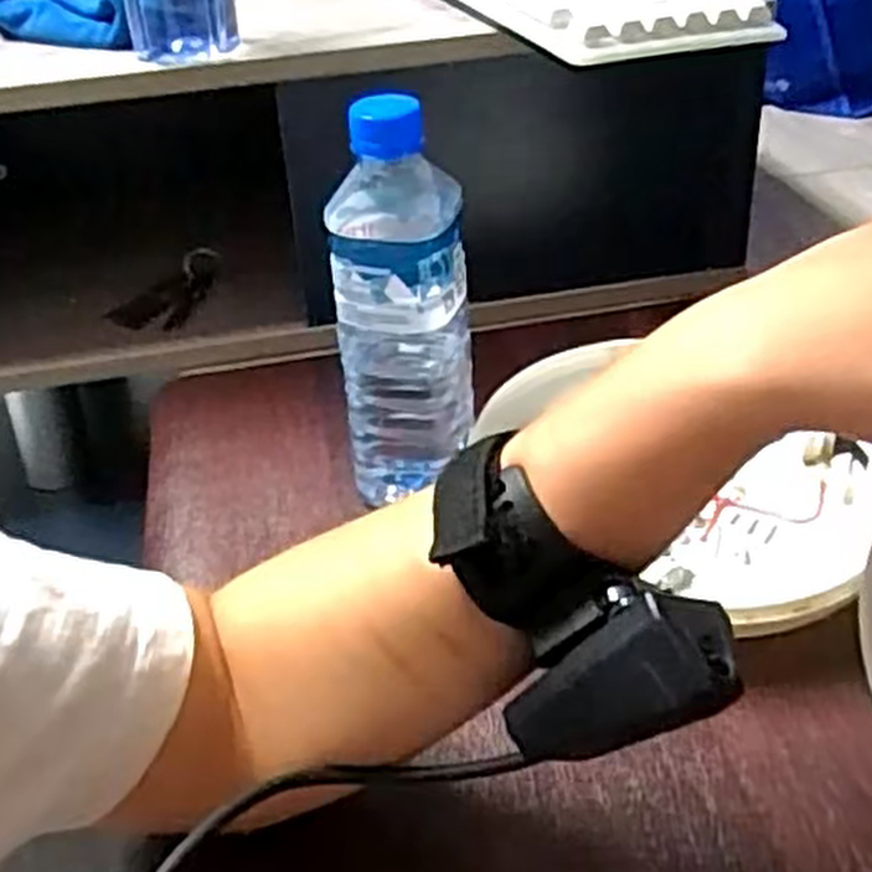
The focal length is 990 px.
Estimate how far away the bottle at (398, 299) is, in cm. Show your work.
Opposite edges: (382, 94), (411, 493)
True span ≈ 19.8 cm
Apparent span = √((411 - 382)² + (493 - 94)²) = 400 px
Distance = focal length × true span / apparent span = 990 × 19.8 / 400 = 49.0 cm
